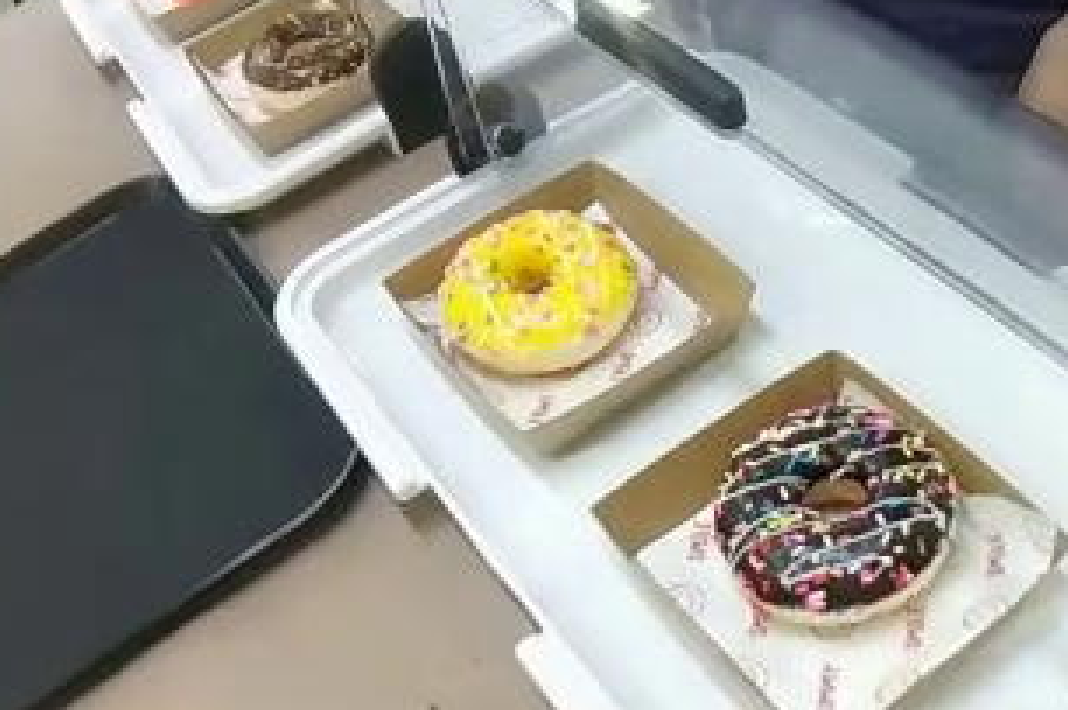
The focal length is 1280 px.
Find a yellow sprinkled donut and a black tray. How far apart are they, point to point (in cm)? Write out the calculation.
Yellow sprinkled donut: pixel (541, 288), depth ~ 58.9 cm
Black tray: pixel (96, 435), depth ~ 61.1 cm
Difference across the image ~ 25.1 cm
Depth difference = 61.1 - 58.9 = 2.2 cm
Straight-line distance = sqrt(difference across the image**2 + depth difference**2) = sqrt(25.1**2 + 2.2**2) = 25.2 cm
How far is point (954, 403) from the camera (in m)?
0.518
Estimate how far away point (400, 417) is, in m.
0.564
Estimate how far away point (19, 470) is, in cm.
60.2
